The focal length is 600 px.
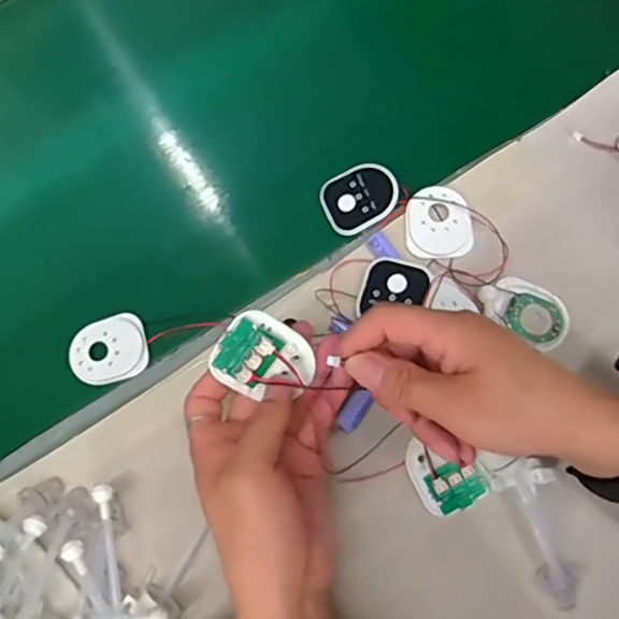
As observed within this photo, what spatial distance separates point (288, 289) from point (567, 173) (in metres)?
0.236

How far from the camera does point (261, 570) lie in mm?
295

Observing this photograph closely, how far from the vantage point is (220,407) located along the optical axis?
35.9cm

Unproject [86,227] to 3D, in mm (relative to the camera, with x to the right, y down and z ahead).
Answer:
(-242, -89, 651)

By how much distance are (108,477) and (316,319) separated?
18.4 cm

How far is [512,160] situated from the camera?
0.467m

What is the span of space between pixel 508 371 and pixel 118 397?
0.278 metres

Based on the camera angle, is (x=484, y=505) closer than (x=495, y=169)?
Yes

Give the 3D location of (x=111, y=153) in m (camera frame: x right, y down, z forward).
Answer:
(-0.217, -0.172, 0.659)

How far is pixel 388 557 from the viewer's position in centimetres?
39.7

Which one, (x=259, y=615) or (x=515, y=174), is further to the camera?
(x=515, y=174)

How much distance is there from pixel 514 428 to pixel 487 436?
0.55 inches

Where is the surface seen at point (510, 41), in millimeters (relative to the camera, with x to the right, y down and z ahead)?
(284, -378, 847)

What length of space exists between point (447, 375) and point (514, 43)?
0.706 meters

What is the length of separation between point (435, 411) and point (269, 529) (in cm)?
10.3

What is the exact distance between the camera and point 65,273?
63.7 centimetres

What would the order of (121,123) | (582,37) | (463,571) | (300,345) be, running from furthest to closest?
(582,37), (121,123), (463,571), (300,345)

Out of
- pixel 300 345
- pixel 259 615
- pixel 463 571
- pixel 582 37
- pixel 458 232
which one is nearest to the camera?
pixel 259 615

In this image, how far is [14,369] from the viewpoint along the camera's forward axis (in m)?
0.586

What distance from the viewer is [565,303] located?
1.430 ft

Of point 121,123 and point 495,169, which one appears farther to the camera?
point 121,123

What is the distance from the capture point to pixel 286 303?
44.7cm

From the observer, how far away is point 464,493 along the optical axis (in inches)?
15.58
